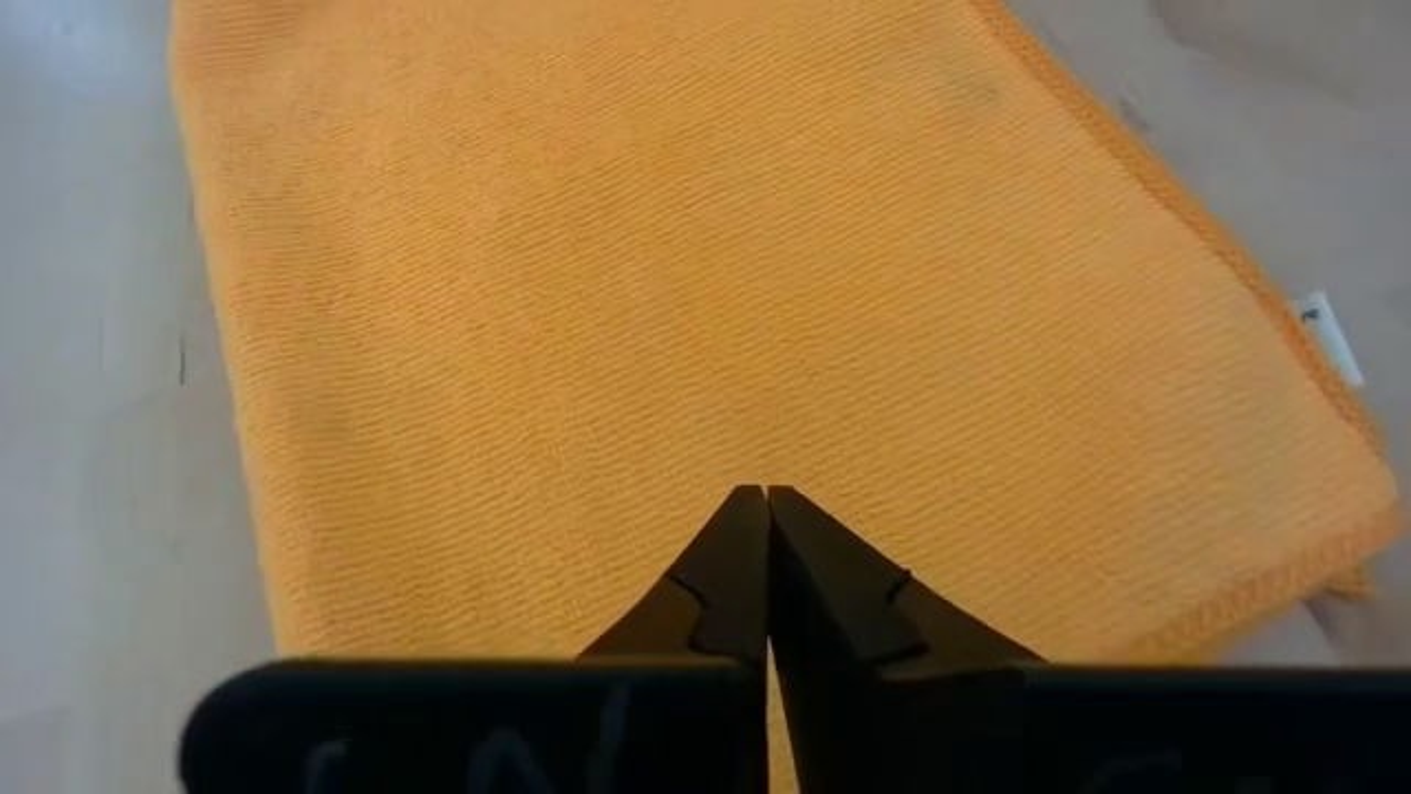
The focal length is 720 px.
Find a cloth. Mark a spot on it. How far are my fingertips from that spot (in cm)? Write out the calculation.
Where the fingertips would meet: at (777, 529), depth ≈ 11.0 cm
Cloth: at (728, 265), depth ≈ 16.3 cm
Forward = object depth - fingertip depth = 16.3 - 11.0 = 5.3 cm
Right of the fingertips ≈ -0.6 cm
Down from the fingertips ≈ -5.1 cm
Straight-line distance = √(forward² + right² + down²) = √(5.3² + (-0.6)² + (-5.1)²) = 7.4 cm
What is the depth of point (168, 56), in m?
0.21
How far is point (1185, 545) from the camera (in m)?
0.13
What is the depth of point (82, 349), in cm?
17.7
